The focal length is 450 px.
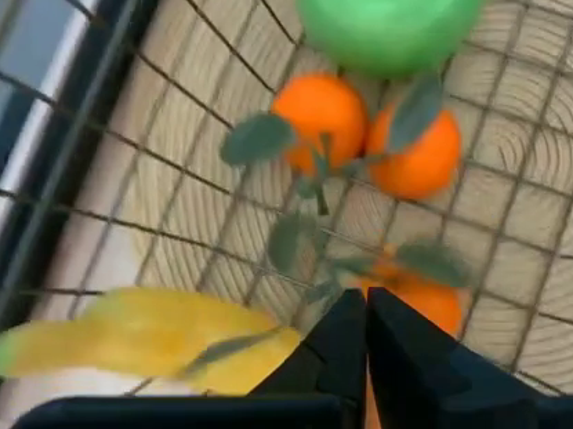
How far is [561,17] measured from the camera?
0.703 ft

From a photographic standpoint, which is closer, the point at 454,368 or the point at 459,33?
the point at 454,368

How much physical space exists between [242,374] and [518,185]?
0.503 ft

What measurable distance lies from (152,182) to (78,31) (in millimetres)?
94

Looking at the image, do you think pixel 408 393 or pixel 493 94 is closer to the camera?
pixel 408 393

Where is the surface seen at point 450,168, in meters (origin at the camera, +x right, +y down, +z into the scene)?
(0.069, -0.019, 0.184)

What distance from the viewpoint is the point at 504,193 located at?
0.207 meters

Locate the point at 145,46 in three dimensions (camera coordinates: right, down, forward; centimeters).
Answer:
(-7.6, -9.1, 25.2)

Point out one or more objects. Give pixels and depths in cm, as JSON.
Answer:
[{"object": "oranges", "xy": [326, 113], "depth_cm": 18.1}]

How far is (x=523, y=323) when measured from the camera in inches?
7.76

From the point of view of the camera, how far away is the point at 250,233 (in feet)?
0.743

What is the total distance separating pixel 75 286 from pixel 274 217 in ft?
0.369

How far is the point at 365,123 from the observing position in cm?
19.0

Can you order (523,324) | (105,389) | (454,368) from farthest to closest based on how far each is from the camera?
(105,389)
(523,324)
(454,368)

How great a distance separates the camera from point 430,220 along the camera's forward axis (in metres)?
0.211

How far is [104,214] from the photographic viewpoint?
0.246 m

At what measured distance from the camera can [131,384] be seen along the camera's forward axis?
0.748 feet

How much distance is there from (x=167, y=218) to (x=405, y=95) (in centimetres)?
13.1
